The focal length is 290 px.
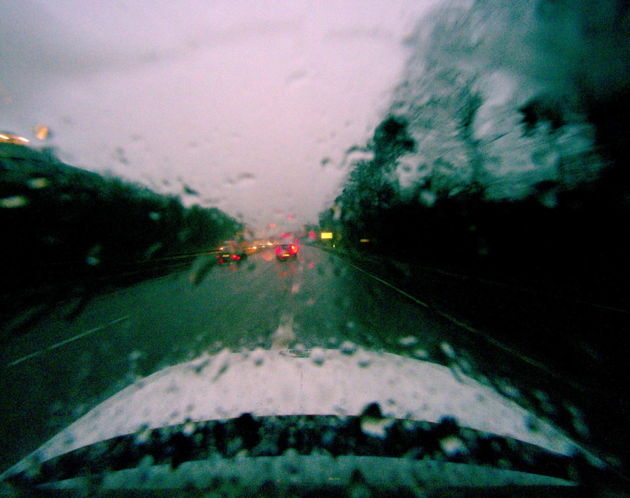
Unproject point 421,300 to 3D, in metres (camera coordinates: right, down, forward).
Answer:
(2.68, 1.29, 7.55)

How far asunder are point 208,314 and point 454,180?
1473cm

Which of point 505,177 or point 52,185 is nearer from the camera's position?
point 505,177

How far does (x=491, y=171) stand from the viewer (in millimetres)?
14795

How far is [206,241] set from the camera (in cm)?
1969

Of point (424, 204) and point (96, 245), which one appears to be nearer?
point (424, 204)

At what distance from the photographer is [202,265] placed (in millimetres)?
19657

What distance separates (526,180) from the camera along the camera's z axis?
13044mm

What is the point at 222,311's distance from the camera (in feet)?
21.6

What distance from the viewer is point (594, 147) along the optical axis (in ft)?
41.7

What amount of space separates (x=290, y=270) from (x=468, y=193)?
1315 cm

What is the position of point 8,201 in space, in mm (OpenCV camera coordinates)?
(-29755, -4539, 26012)

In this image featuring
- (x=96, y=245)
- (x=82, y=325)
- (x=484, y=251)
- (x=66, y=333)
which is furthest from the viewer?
(x=96, y=245)

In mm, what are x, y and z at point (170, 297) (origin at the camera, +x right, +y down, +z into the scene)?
(-4383, 1443, 8479)

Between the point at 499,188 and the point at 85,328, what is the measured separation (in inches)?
694

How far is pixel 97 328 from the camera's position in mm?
5430

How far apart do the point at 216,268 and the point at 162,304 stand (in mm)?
12687

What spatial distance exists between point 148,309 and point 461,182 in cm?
1579

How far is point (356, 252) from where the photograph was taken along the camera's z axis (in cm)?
4344

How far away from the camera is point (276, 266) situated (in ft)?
73.1

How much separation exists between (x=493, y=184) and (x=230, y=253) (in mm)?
16230

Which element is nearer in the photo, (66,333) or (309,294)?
(66,333)

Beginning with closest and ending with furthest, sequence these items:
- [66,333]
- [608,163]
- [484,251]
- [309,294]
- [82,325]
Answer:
1. [66,333]
2. [82,325]
3. [309,294]
4. [608,163]
5. [484,251]
